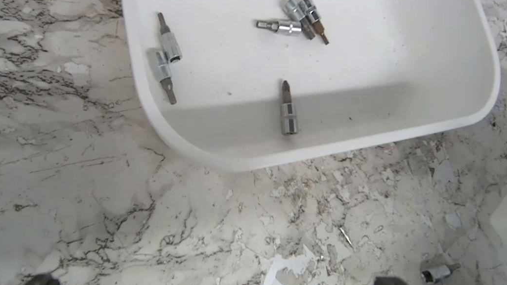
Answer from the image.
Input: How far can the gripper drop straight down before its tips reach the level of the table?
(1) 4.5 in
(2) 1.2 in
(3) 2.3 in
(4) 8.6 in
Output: 1
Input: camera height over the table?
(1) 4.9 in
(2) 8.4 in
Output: 2
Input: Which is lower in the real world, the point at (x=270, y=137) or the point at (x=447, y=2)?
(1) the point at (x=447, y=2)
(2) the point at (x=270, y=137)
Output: 2
